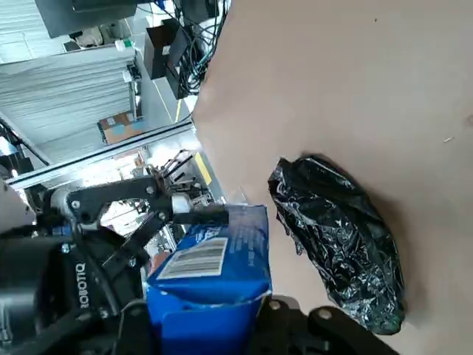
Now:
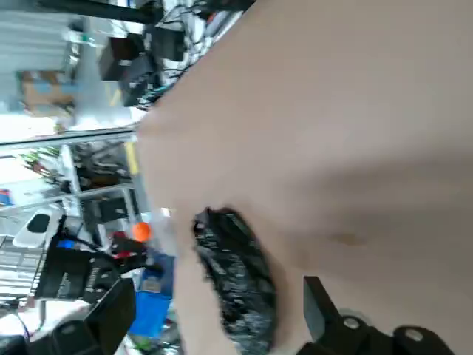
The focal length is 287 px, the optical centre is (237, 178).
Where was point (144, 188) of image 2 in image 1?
[215, 175]
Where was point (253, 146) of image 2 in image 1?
[317, 60]
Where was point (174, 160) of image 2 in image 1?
[235, 130]
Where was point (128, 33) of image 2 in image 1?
[162, 20]
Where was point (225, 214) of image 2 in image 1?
[303, 160]
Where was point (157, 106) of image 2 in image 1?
[205, 83]
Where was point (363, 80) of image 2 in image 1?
out of view
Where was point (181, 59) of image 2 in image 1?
[216, 13]
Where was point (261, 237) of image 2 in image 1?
[356, 171]
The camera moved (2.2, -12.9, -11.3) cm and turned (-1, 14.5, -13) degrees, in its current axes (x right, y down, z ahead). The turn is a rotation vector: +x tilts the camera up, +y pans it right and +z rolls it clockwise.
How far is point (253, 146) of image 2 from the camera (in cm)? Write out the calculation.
Match in image 1: (317, 60)
Lens distortion: small
With the camera's turn undone = (317, 60) rotated by (1, -14.5, 13) degrees = (267, 72)
Disparity in y = 72 − 146 = -74 px
Pixels from centre = 72 − 178 = -106 px
Depth = (focal length × move down − pixels from centre × move ahead) ÷ disparity = (287 × (-12.9) − (-106) × (-11.3)) ÷ (-74) = (-3702.3 − 1197.8) ÷ (-74) = -4900.1 ÷ (-74) = 66.2 cm
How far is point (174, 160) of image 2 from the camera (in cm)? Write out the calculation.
Match in image 1: (235, 130)
Lens distortion: small
With the camera's turn undone = (235, 130) rotated by (1, -14.5, 13) degrees = (173, 116)
Disparity in y = 116 − 160 = -44 px
Pixels from centre = 116 − 178 = -62 px
Depth = (focal length × move down − pixels from centre × move ahead) ÷ disparity = (287 × (-12.9) − (-62) × (-11.3)) ÷ (-44) = (-3702.3 − 700.6) ÷ (-44) = -4402.9 ÷ (-44) = 100.1 cm
